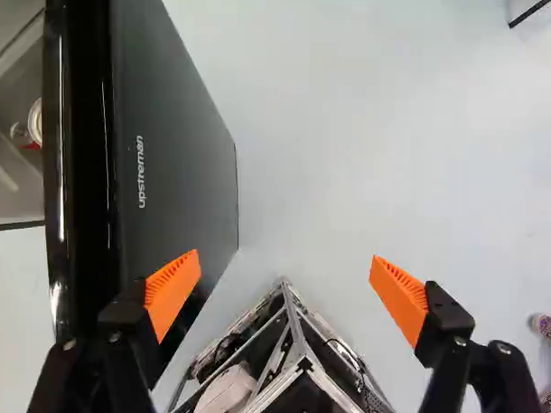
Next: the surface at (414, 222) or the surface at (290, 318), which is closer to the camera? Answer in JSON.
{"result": "surface at (290, 318)"}
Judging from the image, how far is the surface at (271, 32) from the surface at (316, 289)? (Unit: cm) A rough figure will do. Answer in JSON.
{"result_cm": 119}
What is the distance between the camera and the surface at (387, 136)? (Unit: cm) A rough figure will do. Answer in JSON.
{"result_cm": 101}
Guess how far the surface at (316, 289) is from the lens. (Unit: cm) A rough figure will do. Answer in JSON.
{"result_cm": 98}
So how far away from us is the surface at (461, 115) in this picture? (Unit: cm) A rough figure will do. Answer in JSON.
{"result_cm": 103}
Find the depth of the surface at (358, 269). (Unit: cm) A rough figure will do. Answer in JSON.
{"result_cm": 100}
